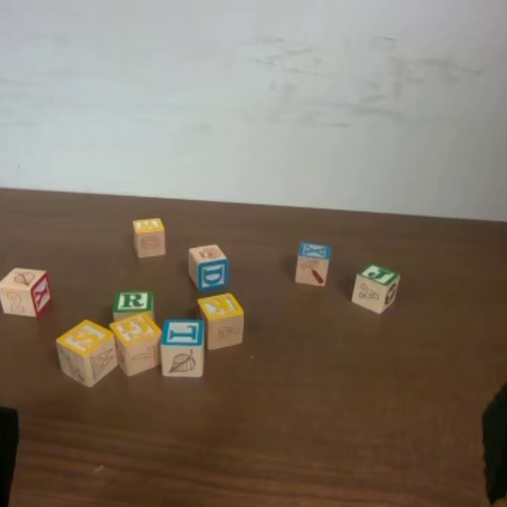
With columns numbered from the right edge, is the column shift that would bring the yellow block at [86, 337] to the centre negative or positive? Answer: negative
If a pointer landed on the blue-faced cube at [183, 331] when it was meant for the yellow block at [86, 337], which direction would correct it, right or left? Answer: left
